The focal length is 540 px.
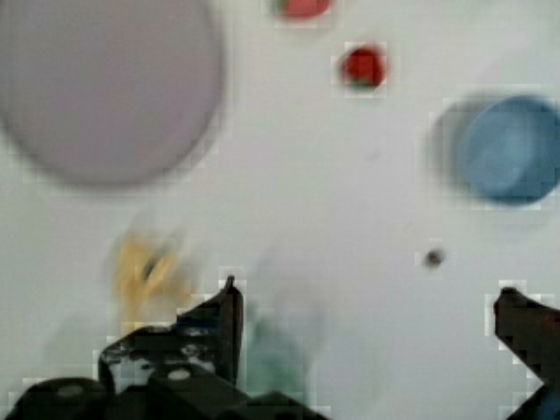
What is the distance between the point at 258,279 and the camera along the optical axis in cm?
56.6

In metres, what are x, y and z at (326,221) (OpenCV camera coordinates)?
(0.050, 0.012, 0.581)

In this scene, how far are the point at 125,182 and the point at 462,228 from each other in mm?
362

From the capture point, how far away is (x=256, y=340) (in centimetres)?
56.0

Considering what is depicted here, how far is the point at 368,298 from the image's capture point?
0.578 meters

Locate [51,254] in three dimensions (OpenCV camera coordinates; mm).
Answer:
(-231, 45, 540)

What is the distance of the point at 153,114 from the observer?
21.00 inches

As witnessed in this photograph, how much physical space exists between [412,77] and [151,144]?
0.291 m

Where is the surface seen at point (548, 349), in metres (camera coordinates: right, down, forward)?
(0.070, 0.036, 0.144)

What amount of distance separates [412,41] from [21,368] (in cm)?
53.0

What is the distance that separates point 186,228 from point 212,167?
2.78 inches

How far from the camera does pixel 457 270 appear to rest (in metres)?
0.590

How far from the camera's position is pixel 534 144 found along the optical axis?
57.1 centimetres

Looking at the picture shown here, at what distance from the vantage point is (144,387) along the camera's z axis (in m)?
0.106

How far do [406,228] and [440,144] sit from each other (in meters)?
0.100

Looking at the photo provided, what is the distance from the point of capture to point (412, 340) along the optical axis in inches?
22.85

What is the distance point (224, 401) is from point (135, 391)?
2.4 cm

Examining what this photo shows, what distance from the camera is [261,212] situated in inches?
22.56
